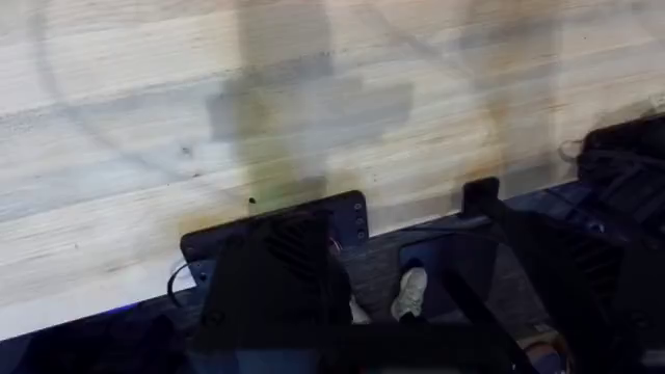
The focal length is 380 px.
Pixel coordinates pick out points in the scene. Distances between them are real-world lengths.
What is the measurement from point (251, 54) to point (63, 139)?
174 millimetres

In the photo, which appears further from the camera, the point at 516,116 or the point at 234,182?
the point at 516,116

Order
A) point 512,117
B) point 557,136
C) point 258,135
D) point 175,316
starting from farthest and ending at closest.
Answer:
1. point 175,316
2. point 557,136
3. point 512,117
4. point 258,135

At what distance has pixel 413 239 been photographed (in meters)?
1.175

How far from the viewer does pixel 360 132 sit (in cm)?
38.8

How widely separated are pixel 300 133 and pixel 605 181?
1.217 ft

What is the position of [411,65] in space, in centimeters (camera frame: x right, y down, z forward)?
(8.0, -12.2, 36.8)

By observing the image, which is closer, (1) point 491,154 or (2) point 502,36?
(2) point 502,36

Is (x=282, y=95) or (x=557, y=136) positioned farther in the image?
(x=557, y=136)

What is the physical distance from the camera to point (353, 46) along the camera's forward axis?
34.5cm

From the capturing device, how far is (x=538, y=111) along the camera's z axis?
0.434 meters

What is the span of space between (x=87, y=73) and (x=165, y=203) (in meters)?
0.130

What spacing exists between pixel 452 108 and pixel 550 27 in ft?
0.410

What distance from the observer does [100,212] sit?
0.357 metres

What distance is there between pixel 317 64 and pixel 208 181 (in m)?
0.153

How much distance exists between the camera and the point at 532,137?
0.450m

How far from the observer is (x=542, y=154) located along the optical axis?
46.7 centimetres

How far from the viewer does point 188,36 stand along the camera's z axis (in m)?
0.307

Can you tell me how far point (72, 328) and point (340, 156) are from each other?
0.943 meters

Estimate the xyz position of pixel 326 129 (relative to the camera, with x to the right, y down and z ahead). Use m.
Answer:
(-0.003, -0.061, 0.377)

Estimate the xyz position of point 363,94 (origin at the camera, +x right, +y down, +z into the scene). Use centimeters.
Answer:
(3.3, -9.5, 36.9)

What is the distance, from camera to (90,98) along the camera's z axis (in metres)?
0.310

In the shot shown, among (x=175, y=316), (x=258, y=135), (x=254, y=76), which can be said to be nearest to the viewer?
(x=254, y=76)
